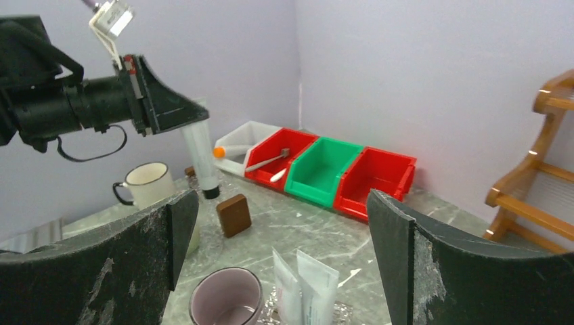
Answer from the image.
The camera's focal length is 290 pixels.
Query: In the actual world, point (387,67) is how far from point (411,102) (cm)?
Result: 9.7 centimeters.
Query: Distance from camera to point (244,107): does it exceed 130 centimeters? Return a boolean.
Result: False
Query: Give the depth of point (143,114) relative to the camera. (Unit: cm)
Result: 37.0 centimeters.
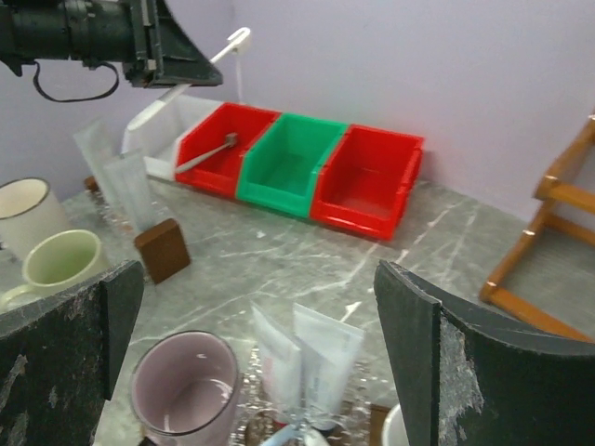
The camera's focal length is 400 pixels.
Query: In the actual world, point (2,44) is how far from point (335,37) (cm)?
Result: 49.4 centimeters.
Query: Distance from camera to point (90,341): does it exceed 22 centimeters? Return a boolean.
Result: False
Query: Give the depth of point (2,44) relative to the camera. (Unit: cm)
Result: 30.7 centimeters.
